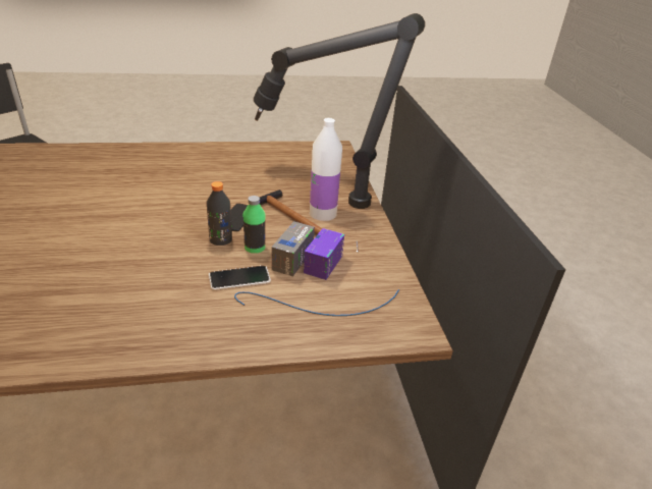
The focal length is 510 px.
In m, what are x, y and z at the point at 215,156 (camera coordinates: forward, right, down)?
(1.926, -0.418, -0.334)

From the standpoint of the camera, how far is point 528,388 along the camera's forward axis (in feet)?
7.112

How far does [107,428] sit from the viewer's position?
1.889 metres

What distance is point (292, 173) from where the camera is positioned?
72.70 inches

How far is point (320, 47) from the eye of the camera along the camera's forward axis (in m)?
1.469

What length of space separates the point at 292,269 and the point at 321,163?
1.128ft

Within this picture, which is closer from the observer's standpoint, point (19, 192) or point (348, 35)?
point (348, 35)

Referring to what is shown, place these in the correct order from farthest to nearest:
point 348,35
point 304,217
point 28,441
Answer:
1. point 28,441
2. point 304,217
3. point 348,35

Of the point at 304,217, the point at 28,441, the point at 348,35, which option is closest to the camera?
the point at 348,35

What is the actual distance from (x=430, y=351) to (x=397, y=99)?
1.210 m

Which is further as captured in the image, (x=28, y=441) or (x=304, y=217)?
(x=28, y=441)

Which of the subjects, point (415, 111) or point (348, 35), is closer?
point (348, 35)

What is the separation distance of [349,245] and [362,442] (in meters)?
0.850

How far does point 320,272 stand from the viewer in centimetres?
134.2

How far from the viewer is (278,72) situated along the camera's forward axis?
1.572 m

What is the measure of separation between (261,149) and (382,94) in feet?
2.279

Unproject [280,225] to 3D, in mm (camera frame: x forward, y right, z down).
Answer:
(1555, -139, -58)

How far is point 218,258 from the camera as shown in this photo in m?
1.400

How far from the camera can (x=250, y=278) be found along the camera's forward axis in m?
1.322

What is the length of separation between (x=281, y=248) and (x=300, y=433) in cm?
92.4

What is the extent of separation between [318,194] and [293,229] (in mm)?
195

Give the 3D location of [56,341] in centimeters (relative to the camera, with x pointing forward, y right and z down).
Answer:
(111.4, -59.0, 21.3)

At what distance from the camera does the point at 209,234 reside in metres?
1.447
